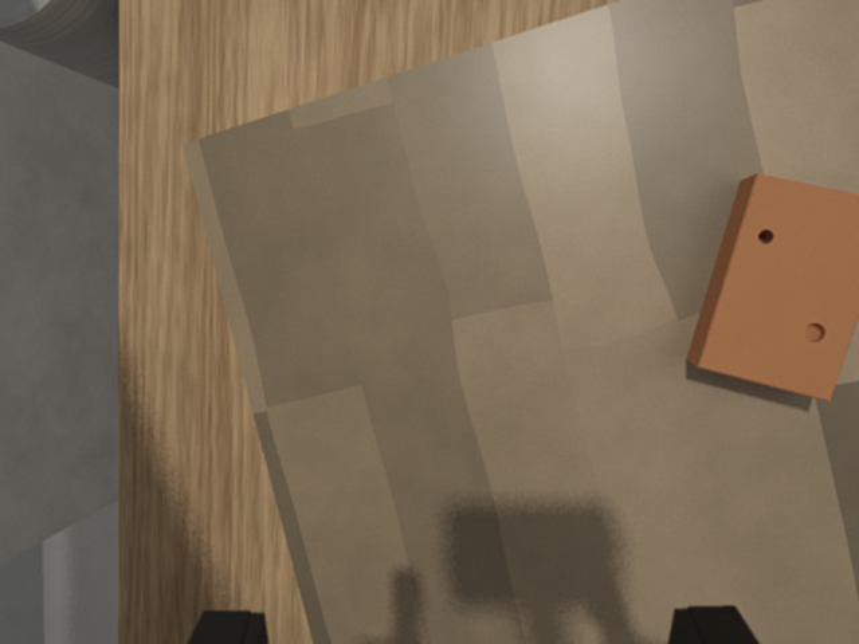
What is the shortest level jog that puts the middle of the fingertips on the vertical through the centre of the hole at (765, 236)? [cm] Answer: 10
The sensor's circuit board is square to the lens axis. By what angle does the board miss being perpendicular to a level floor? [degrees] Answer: 78
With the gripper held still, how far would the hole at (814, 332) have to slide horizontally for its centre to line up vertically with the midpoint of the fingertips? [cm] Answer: 10
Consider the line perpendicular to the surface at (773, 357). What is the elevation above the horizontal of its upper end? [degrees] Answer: 90
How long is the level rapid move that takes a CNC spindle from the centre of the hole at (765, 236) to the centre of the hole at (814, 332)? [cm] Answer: 3
